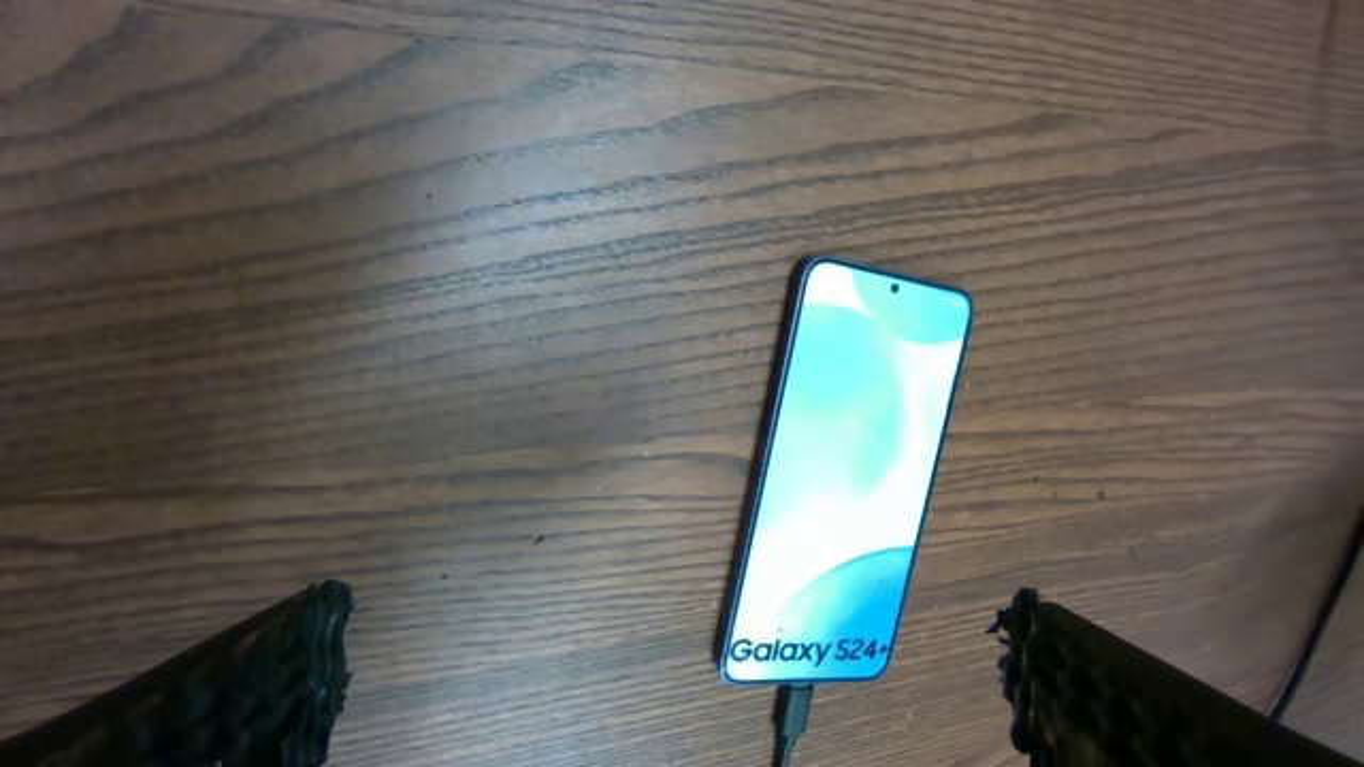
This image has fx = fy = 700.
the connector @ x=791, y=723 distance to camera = 27.0 centimeters.
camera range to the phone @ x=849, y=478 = 25.4 centimeters.
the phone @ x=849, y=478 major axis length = 15.7 centimeters.
